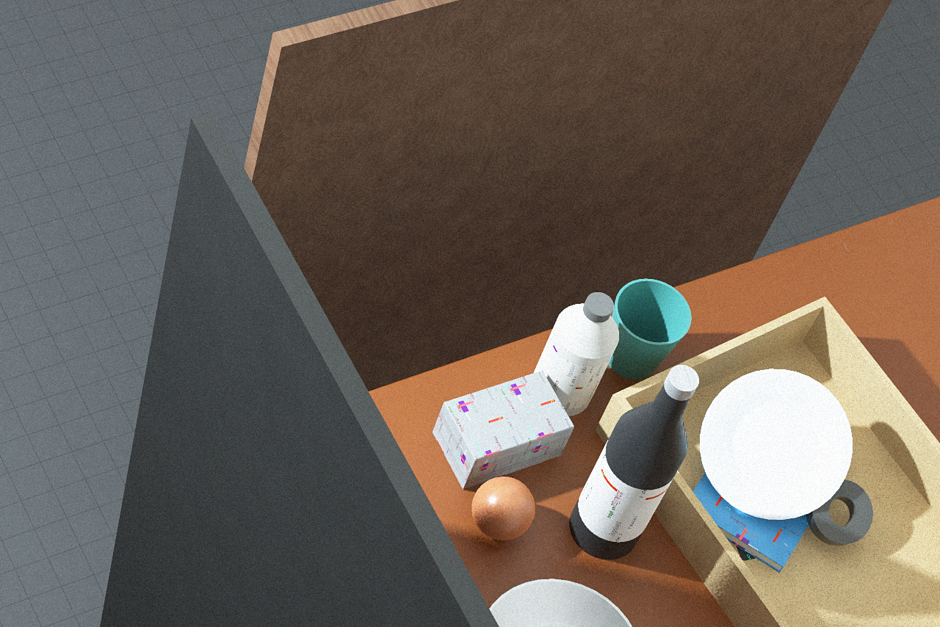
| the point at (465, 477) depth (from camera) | 243 centimeters. |
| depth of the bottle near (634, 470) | 229 centimeters. |
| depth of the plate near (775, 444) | 251 centimeters. |
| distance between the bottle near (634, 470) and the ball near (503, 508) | 16 centimeters. |
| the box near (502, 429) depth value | 243 centimeters. |
